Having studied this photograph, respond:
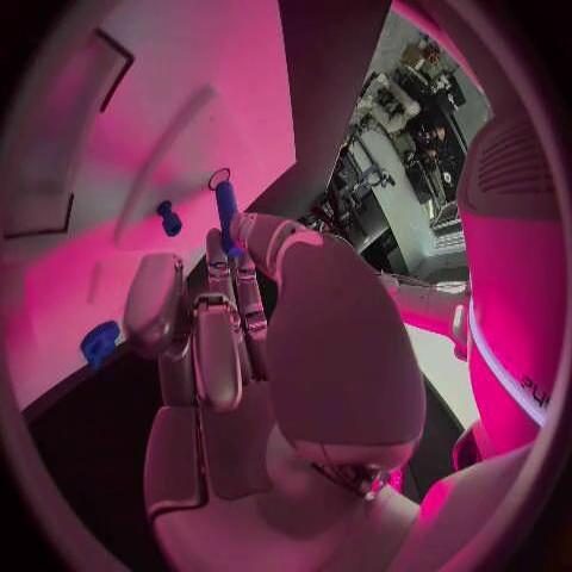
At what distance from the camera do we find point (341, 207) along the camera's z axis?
1.739 ft

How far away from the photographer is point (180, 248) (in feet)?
0.548

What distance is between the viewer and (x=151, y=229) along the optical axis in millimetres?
103

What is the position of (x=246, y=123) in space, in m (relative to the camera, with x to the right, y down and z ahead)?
(-0.028, -0.100, 0.098)

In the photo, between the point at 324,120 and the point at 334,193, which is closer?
the point at 324,120

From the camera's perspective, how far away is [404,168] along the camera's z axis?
6.116 ft

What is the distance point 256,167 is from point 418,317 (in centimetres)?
45.0

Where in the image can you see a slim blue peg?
[225, 213]

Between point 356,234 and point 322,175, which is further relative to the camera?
point 356,234

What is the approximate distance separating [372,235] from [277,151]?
142.2 centimetres

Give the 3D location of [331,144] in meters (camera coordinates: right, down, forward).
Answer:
(0.091, -0.203, 0.239)

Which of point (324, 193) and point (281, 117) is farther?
point (324, 193)

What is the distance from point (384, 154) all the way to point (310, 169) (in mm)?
2766

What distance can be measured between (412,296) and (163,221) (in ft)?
1.660

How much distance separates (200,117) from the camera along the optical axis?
0.224 feet

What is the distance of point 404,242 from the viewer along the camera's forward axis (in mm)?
2303

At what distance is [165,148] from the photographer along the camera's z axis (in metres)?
0.065

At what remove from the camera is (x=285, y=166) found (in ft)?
0.666
